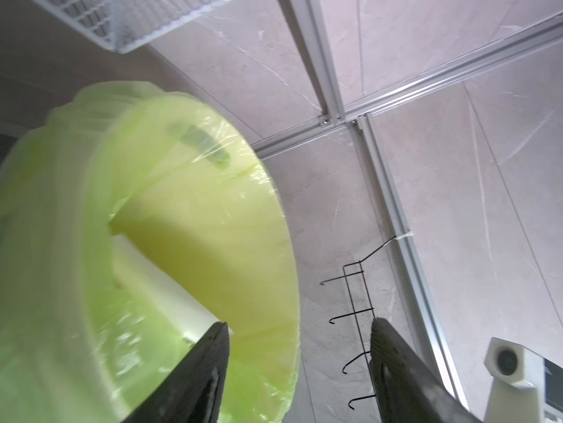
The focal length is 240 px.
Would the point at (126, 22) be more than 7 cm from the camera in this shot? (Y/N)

Y.

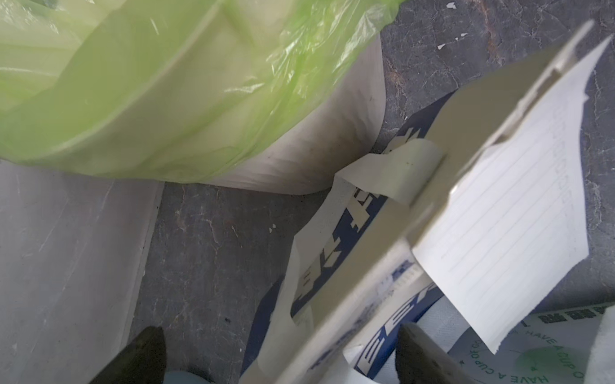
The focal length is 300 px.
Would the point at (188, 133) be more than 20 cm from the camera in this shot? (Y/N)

N.

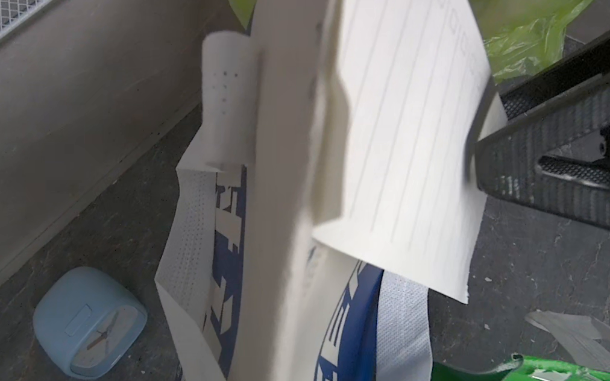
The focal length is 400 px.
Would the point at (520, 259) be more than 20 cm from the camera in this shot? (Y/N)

Y.

